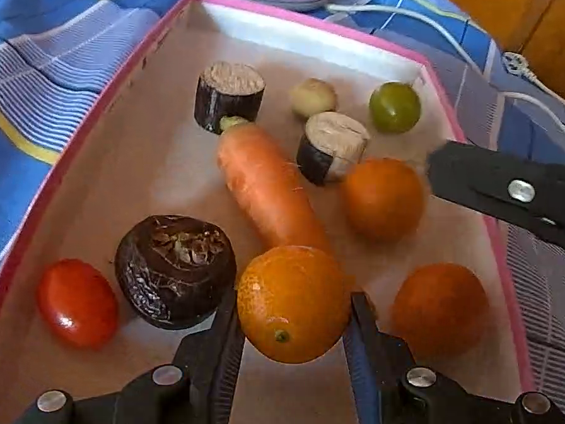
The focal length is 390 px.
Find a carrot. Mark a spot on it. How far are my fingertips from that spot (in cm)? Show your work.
Where the fingertips would meet: pixel (290, 300), depth ≈ 13.1 cm
Carrot: pixel (270, 183), depth ≈ 14.9 cm
Ahead = object depth - fingertip depth = 14.9 - 13.1 = 1.8 cm
Right of the fingertips ≈ -0.8 cm
Down from the fingertips ≈ -4.1 cm
Total distance = √(ahead² + right² + down²) = √(1.8² + (-0.8)² + (-4.1)²) = 4.5 cm
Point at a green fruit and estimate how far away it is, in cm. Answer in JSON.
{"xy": [395, 106], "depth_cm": 21.9}
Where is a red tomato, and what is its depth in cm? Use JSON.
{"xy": [78, 303], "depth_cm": 10.1}
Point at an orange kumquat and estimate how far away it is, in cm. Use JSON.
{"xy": [292, 303], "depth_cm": 10.1}
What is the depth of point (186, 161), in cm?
17.6
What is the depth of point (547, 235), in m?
0.076
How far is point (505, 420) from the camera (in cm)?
6.5
